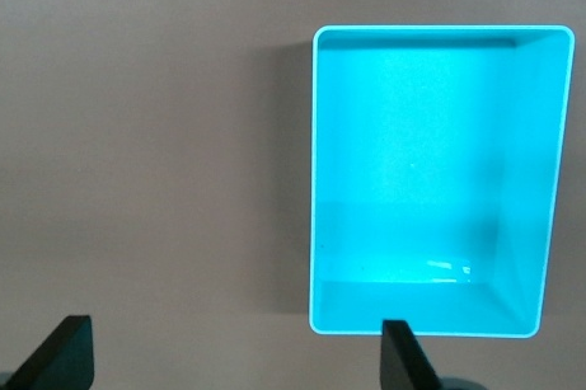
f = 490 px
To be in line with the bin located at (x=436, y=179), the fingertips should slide 200mm to the right.
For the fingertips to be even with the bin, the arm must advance 396mm.
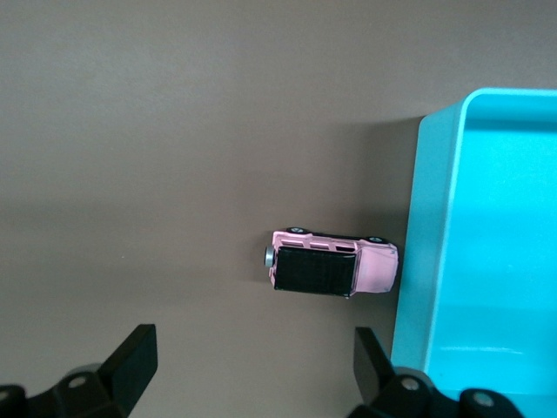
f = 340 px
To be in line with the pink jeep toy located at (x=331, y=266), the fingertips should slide 53mm to the right.
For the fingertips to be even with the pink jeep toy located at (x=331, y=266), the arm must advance 111mm.
